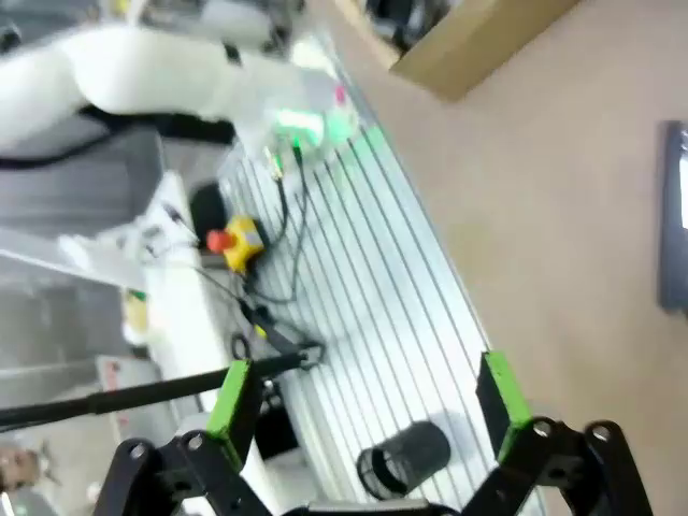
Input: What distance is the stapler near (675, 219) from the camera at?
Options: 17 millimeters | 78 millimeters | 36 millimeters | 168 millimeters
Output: 168 millimeters
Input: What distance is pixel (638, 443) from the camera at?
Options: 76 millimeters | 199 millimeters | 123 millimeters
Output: 199 millimeters
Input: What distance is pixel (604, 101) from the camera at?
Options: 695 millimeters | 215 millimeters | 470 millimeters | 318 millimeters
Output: 215 millimeters
